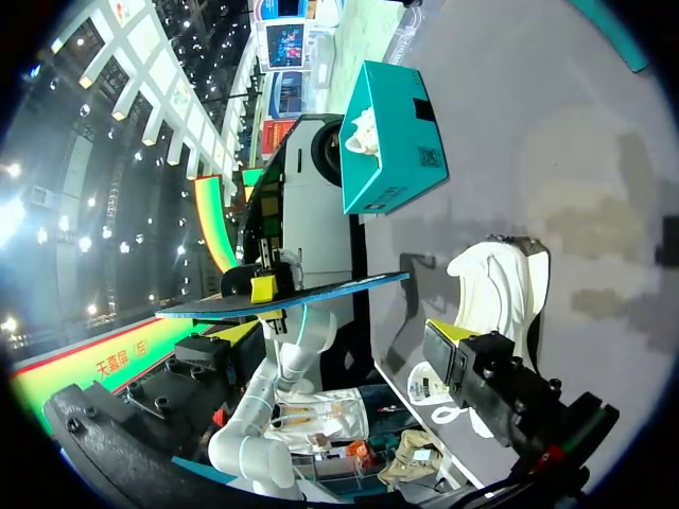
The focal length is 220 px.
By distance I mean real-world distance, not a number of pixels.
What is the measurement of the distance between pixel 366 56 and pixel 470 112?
361.2 cm

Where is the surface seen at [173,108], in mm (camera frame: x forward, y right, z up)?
(4070, -4807, 3818)

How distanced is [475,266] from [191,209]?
7.296 m

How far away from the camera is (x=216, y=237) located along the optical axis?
5748mm

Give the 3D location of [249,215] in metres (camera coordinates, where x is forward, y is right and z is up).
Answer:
(2.535, -1.137, 0.343)

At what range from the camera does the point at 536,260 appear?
189mm

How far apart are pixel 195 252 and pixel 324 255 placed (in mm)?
5236

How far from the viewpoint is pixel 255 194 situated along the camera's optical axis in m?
2.575

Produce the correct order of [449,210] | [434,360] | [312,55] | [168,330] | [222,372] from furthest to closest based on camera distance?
[312,55] → [168,330] → [449,210] → [434,360] → [222,372]

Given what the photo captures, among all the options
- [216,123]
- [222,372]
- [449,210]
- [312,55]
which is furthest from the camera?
[216,123]

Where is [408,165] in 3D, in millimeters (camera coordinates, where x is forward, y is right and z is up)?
(370, 114, 138)

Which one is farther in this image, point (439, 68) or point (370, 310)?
point (370, 310)

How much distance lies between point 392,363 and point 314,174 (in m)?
2.438

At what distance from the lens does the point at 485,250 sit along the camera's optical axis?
20.5 centimetres

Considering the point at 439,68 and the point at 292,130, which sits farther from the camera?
the point at 292,130

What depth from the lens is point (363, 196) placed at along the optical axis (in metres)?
0.518

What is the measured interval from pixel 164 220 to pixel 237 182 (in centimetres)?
250.3

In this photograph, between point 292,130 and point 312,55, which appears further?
point 312,55

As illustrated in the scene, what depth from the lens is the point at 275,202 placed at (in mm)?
2656

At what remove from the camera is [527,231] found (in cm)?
21.8

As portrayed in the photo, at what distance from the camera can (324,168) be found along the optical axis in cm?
274.5

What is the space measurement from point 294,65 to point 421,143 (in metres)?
7.462

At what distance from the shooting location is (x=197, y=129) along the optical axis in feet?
17.863
